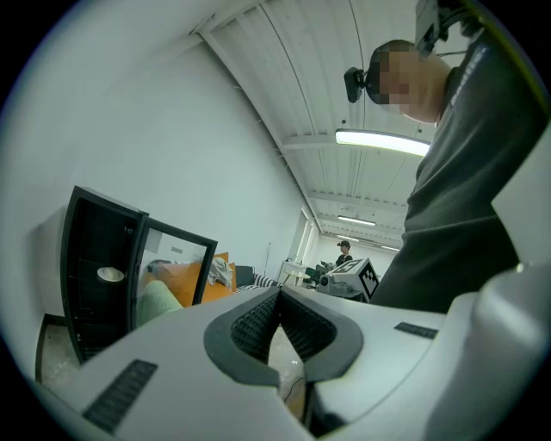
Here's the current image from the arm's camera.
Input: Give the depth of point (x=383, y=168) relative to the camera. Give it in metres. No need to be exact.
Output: 1.8 metres
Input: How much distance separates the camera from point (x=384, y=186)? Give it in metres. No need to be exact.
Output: 2.1 metres
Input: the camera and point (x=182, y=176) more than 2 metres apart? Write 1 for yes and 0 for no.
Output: 0
